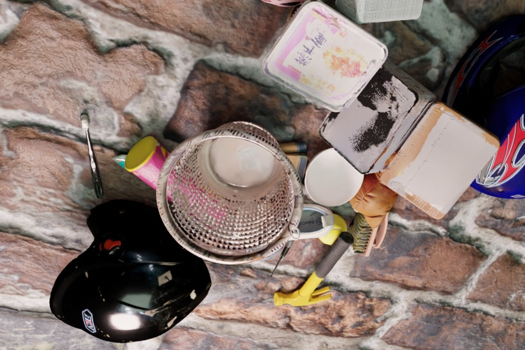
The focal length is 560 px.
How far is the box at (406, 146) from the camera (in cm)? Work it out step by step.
Edges: (331, 112), (456, 201)
Real size across the view ~ 26.6 cm
Size in pixels = sqrt((456 - 331)**2 + (201 - 112)**2) = 153 px
Distance from the camera = focal length * real size / size in pixels = 560 * 26.6 / 153 = 97.4 cm
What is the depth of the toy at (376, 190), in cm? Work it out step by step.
Edges: (399, 150), (363, 215)
Real size across the view ~ 14.6 cm
Size in pixels = sqrt((399 - 363)**2 + (215 - 150)**2) = 74 px
Distance from the camera = focal length * real size / size in pixels = 560 * 14.6 / 74 = 110.5 cm
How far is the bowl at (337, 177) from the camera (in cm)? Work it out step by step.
Edges: (309, 162), (351, 198)
Real size across the view ~ 10.8 cm
Size in pixels = sqrt((351 - 309)**2 + (198 - 162)**2) = 55 px
Distance from the camera = focal length * real size / size in pixels = 560 * 10.8 / 55 = 110.0 cm
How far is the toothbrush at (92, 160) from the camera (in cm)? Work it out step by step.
Edges: (83, 112), (100, 198)
Real size across the view ~ 15.4 cm
Size in pixels = sqrt((100 - 83)**2 + (198 - 112)**2) = 88 px
Distance from the camera = focal length * real size / size in pixels = 560 * 15.4 / 88 = 98.0 cm
